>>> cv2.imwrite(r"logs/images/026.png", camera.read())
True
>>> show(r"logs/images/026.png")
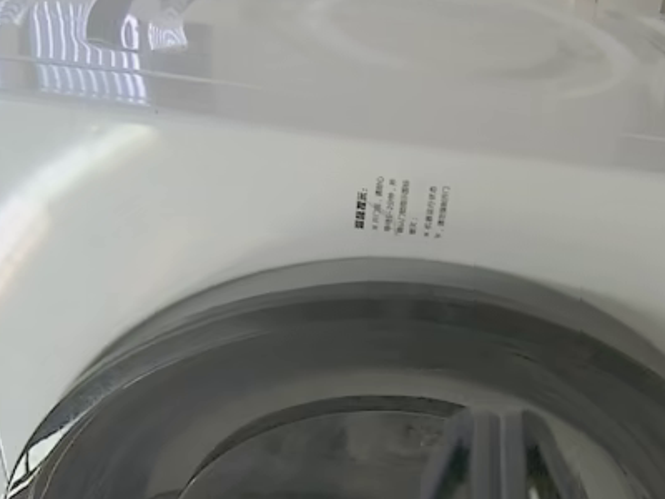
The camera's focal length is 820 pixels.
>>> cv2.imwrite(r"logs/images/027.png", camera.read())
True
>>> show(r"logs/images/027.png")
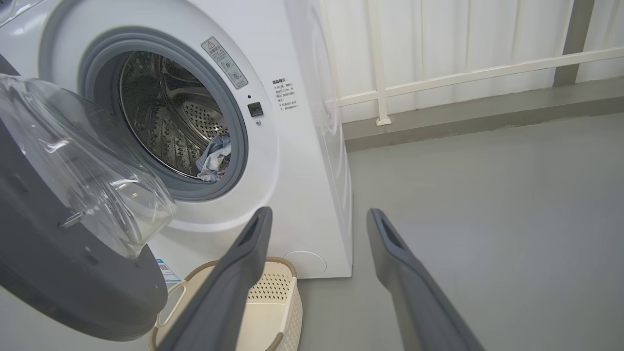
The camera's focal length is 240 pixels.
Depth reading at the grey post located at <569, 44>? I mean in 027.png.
About 885 millimetres
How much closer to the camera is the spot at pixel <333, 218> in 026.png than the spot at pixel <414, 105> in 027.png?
755 millimetres
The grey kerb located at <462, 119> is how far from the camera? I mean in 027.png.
About 998 millimetres
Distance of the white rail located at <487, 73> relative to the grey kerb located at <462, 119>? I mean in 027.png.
About 213 millimetres
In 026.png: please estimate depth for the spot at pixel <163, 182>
About 413 millimetres
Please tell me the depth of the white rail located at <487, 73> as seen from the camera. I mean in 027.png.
About 975 millimetres
